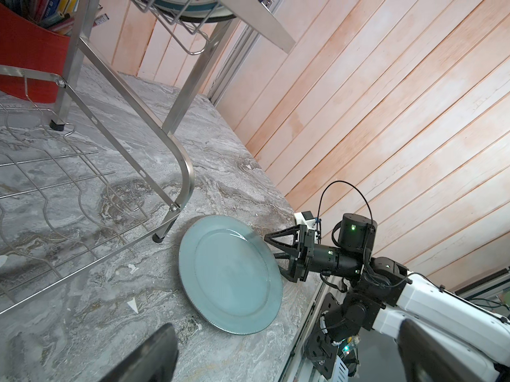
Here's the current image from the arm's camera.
If you cut the photo in half but wanted to keep the part of the dish rack located at 37,168, which half would you keep, right or left? left
If the left and right halves of the photo were swapped, would the part of the dish rack located at 37,168 end up in the left half? no
